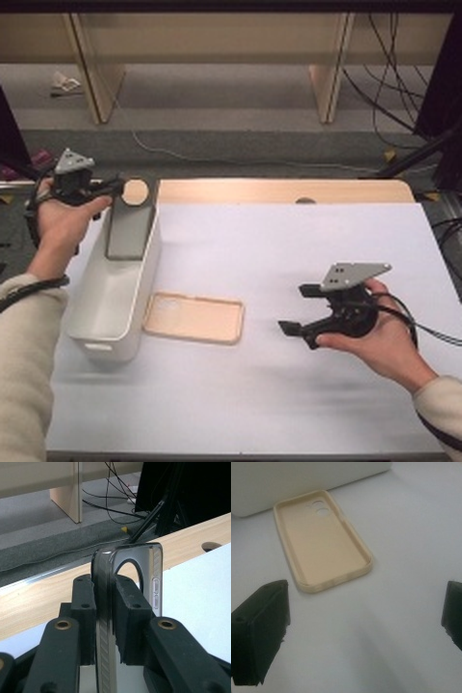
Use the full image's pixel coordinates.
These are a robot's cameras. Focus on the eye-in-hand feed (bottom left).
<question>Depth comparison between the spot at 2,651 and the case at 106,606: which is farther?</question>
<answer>spot at 2,651</answer>
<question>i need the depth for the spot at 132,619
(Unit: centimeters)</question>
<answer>7.6</answer>
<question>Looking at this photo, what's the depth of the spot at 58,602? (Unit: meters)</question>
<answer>0.319</answer>
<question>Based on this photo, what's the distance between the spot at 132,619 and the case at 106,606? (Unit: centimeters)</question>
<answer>2.7</answer>
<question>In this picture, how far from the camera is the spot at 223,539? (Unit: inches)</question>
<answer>19.4</answer>
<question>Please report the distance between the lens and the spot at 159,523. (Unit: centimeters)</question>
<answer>158.1</answer>
